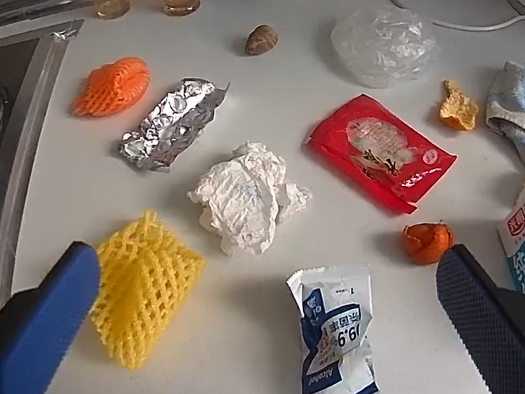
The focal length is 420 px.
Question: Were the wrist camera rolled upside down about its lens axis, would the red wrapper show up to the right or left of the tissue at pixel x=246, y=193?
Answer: Left

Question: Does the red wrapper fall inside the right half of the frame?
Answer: Yes

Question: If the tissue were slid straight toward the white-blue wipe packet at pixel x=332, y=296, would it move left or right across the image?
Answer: Right

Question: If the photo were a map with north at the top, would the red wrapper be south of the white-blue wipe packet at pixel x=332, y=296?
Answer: No

